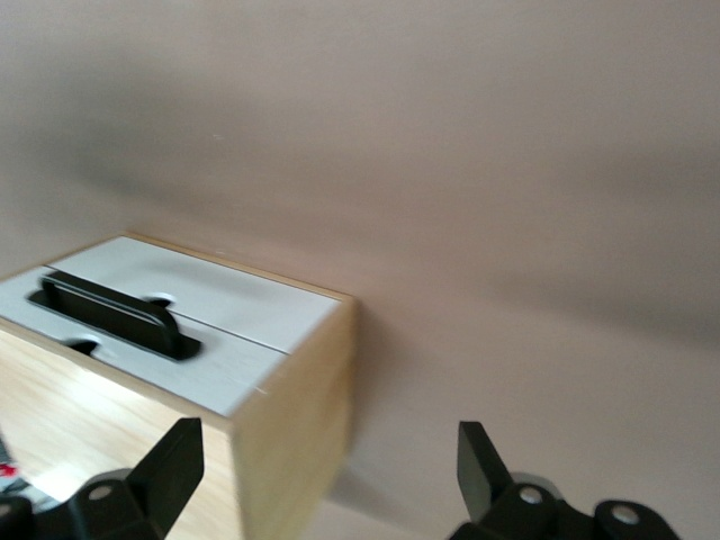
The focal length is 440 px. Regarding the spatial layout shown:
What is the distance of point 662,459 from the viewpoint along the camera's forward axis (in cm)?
39.4

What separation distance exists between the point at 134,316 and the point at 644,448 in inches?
18.40

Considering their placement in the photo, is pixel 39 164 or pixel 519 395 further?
pixel 39 164

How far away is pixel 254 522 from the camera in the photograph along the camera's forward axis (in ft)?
1.170

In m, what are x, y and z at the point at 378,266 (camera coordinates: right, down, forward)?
(0.015, -0.006, 0.428)

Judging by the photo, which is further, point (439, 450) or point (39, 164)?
point (39, 164)

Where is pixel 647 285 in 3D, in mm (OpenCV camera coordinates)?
(221, 10, 335)

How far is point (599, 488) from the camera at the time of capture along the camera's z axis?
43.6cm

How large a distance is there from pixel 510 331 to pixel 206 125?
0.360 meters

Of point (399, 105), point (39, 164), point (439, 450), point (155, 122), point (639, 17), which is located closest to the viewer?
point (639, 17)

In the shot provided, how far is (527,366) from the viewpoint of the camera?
16.10 inches

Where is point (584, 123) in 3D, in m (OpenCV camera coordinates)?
(0.157, -0.105, 0.306)

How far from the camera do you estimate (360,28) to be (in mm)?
339

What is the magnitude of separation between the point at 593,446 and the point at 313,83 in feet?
1.399

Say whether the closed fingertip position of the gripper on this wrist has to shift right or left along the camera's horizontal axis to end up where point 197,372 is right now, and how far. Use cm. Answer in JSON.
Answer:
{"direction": "left", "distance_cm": 11.9}

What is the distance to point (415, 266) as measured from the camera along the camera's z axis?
1.349 feet

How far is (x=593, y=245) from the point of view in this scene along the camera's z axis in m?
0.339

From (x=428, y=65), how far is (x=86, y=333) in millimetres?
362

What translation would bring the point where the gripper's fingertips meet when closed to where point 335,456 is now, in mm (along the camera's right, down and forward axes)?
(-22, 165, 366)

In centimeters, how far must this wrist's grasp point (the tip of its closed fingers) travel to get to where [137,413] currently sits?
23.7

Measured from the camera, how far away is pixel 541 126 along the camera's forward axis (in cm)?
31.8

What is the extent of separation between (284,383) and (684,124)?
0.337 meters

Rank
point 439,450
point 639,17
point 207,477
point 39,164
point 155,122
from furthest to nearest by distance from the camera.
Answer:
point 39,164
point 439,450
point 155,122
point 207,477
point 639,17

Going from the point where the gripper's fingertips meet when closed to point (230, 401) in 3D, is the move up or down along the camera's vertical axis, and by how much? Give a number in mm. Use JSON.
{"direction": "down", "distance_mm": 35}

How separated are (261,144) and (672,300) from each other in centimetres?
37.8

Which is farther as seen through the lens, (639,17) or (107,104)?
(107,104)

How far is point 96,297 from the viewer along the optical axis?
373mm
